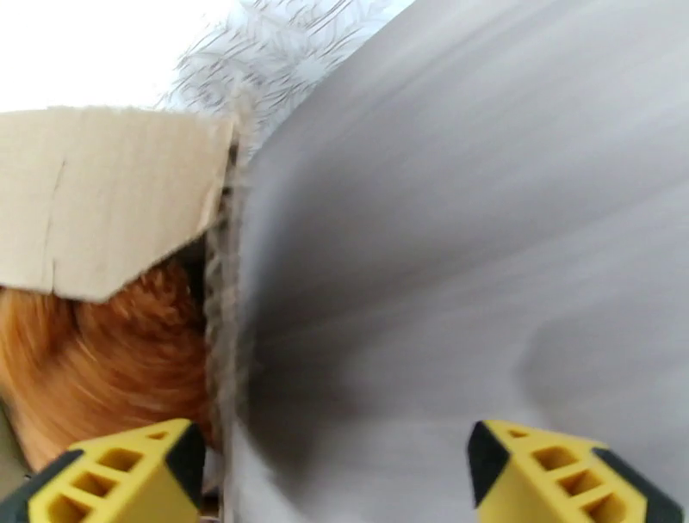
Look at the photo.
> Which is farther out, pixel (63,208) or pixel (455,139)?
Pixel (455,139)
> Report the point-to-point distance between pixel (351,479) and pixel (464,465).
About 6.5 cm
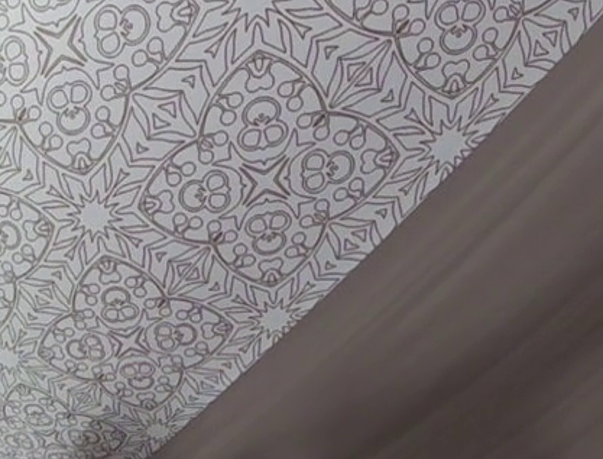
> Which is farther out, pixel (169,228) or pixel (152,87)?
Pixel (169,228)
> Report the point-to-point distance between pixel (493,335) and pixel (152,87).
About 31.6 cm
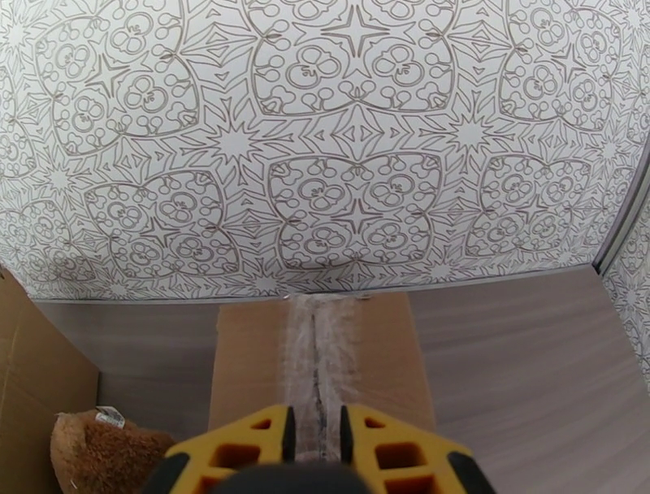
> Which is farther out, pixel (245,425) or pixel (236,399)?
Pixel (236,399)
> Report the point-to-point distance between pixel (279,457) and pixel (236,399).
About 14.6 cm
